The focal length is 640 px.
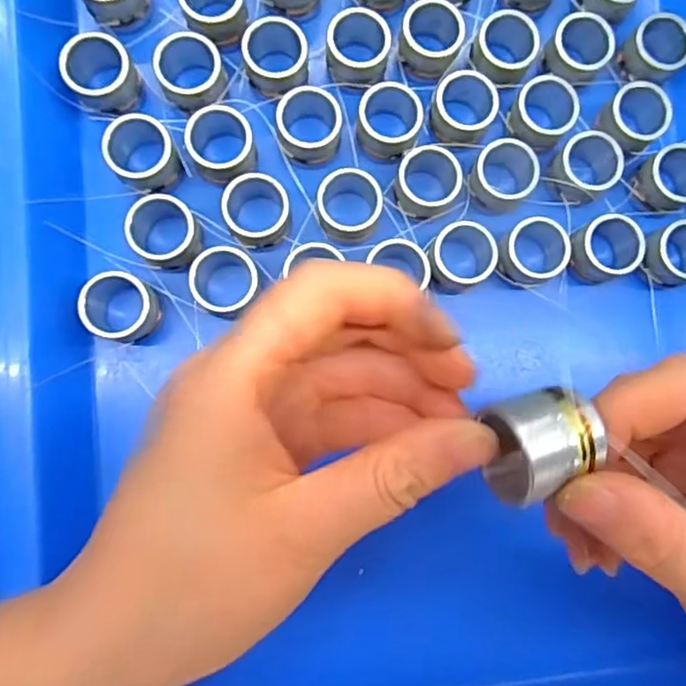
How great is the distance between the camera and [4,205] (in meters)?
0.229

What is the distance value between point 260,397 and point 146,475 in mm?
31

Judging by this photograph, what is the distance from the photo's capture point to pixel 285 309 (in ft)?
0.504

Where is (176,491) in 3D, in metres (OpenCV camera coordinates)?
(-0.036, 0.033, 0.144)

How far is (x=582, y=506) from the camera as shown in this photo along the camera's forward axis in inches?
5.73

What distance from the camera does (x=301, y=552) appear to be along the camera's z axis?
0.485ft

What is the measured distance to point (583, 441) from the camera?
14.6 centimetres

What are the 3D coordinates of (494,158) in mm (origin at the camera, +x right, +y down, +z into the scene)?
(66, -79, 270)

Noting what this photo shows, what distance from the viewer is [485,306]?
267mm

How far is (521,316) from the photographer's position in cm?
26.9

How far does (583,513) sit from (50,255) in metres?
0.202

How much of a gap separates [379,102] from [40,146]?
0.131 m

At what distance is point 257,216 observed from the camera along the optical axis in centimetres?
26.5

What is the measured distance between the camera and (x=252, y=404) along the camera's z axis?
0.492ft

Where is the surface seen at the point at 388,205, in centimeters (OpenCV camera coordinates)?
(1.9, -5.6, 25.9)
